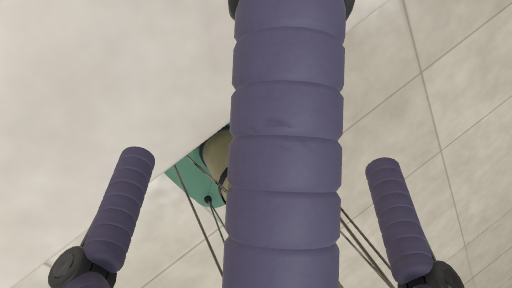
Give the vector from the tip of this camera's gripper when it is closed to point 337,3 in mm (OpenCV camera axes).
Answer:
(6, -2, -89)

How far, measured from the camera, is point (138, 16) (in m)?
0.294

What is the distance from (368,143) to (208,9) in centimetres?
165.3

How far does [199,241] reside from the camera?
1.713m

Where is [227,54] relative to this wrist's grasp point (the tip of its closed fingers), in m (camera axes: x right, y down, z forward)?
(-0.030, -0.070, 0.209)

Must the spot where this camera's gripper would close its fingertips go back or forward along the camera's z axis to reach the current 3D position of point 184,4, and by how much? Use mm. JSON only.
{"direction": "forward", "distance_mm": 173}

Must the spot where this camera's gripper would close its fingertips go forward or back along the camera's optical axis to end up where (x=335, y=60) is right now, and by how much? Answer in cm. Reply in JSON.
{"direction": "back", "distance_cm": 8.9}

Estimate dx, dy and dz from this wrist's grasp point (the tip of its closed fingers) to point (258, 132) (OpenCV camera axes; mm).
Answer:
(-3, 12, -91)

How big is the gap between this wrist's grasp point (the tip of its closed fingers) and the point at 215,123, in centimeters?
24.4

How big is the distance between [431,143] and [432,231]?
82.0 cm

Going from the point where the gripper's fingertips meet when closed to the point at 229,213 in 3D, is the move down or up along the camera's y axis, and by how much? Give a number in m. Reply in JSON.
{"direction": "down", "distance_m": 0.022}

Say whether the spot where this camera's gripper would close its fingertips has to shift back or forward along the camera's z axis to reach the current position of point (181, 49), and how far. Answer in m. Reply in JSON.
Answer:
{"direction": "forward", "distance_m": 0.190}

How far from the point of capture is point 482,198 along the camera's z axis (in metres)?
2.589

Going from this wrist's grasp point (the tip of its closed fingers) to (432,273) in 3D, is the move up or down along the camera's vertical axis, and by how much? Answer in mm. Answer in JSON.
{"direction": "down", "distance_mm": 54}

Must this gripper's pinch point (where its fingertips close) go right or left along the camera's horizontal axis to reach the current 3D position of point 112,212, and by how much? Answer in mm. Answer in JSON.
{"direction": "left", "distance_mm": 52}

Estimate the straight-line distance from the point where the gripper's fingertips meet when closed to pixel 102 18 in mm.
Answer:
215

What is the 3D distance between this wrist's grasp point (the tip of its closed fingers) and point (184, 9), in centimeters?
21.1

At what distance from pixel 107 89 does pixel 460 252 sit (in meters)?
3.228

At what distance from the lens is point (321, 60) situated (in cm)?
4.0

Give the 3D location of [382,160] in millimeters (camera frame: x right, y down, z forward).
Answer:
(50, 7, 144)
